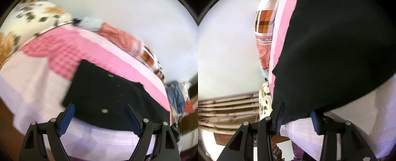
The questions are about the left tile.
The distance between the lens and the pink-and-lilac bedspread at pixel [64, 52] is 25.7 centimetres.
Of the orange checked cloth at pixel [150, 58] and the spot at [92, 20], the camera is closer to the spot at [92, 20].
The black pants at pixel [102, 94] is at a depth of 20.8 centimetres.
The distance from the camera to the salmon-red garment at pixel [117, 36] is 45.5 centimetres.
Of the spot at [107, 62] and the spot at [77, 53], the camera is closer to the spot at [77, 53].
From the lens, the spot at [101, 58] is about 33.2 centimetres away.
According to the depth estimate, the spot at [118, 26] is 50.0 centimetres from the camera.
